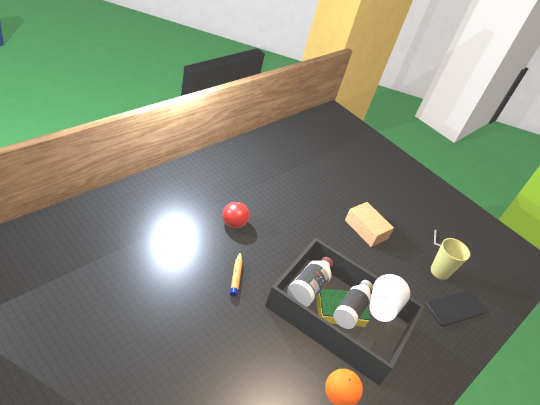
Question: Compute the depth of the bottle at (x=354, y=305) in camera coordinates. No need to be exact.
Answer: That's 1.11 m.

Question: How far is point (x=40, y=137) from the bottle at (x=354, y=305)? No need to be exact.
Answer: Approximately 0.78 m.

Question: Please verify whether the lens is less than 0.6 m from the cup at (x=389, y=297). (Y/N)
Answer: N

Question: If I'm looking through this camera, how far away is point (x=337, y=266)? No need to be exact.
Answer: Depth: 1.25 m.

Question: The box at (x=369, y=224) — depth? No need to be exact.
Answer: Close to 1.37 m.

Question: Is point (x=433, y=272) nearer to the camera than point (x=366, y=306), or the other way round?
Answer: The closer one is point (x=366, y=306).

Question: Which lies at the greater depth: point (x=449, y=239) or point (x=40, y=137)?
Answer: The farther one is point (x=449, y=239).

